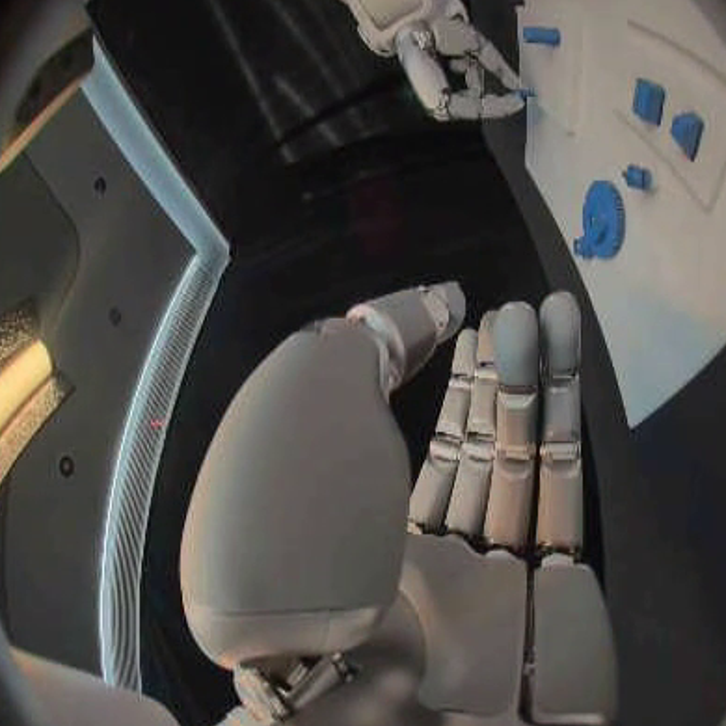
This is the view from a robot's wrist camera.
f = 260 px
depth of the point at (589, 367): 0.22 m
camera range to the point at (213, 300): 1.36 m
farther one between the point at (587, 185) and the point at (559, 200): the point at (559, 200)
